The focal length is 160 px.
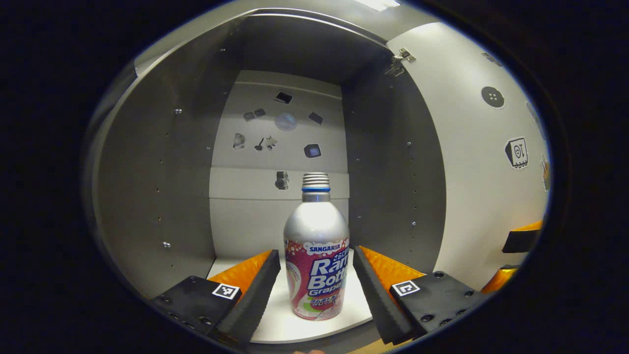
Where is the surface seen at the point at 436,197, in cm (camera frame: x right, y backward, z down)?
(18.8, -18.3, 3.2)

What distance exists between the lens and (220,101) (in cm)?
28.6

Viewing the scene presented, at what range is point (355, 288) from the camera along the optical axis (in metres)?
0.19

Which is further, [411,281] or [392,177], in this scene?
[392,177]

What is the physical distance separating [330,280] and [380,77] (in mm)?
448

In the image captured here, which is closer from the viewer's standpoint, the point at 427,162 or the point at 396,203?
the point at 427,162

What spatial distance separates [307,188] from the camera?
0.454 feet

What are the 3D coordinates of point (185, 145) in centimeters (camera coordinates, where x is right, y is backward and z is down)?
(-18.3, -16.9, -5.5)

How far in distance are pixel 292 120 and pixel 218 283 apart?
421mm

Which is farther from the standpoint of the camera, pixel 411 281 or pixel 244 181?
pixel 244 181

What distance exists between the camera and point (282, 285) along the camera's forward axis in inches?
8.15

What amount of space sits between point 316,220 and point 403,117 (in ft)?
0.89

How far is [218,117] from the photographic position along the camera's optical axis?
0.31m

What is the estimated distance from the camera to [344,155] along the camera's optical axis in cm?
43.4

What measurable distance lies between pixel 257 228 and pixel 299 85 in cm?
49.1

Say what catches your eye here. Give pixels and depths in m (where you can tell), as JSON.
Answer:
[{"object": "white shelf", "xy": [280, 322]}, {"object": "pink-and-white printed label", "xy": [317, 256], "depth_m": 0.114}, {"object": "grey open-fronted cabinet", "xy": [162, 176]}]

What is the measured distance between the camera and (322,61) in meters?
0.34

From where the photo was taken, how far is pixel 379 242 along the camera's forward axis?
0.29 meters
